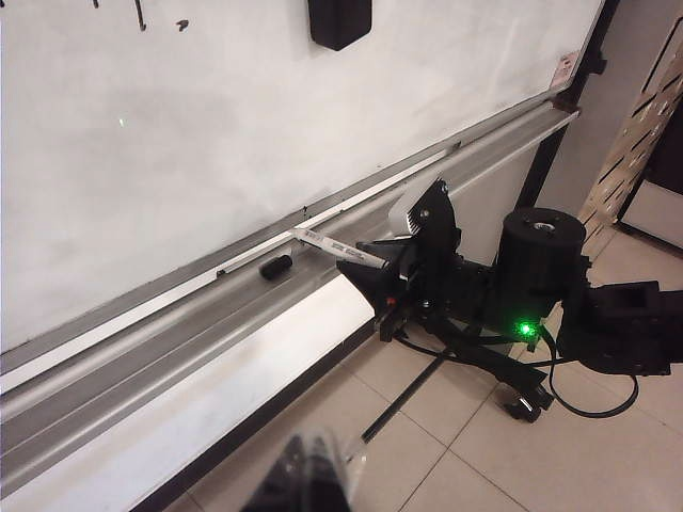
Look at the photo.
camera to the spot at pixel x=320, y=121 distance pls 47.5 cm.
camera to the spot at pixel x=149, y=392 distance pls 37.4 cm.
camera to the long grey metal whiteboard tray at x=192, y=336 distance pls 42.5 cm.
camera to the spot at pixel x=585, y=145 distance pls 112.4 cm.
camera to the spot at pixel x=575, y=294 distance pls 37.3 cm.
camera to the spot at pixel x=73, y=205 distance pls 32.0 cm.
Please compute the straight-line distance between the long grey metal whiteboard tray at x=192, y=336 and the spot at pixel x=149, y=392. 6.3 cm.
